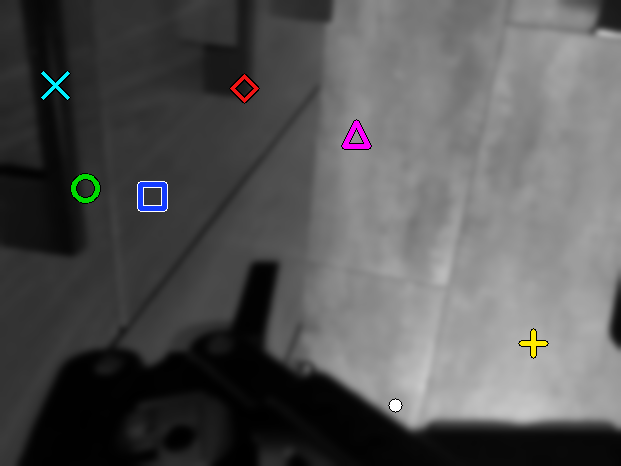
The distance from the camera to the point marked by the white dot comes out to 125.6 cm.
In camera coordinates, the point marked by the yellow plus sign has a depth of 110.7 cm.
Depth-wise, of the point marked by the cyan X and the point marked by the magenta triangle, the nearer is the point marked by the cyan X.
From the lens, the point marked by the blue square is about 40.0 cm away.
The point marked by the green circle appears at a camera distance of 31.7 cm.
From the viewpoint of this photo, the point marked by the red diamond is 44.6 cm away.
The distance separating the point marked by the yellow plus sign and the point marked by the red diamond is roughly 85.3 cm.
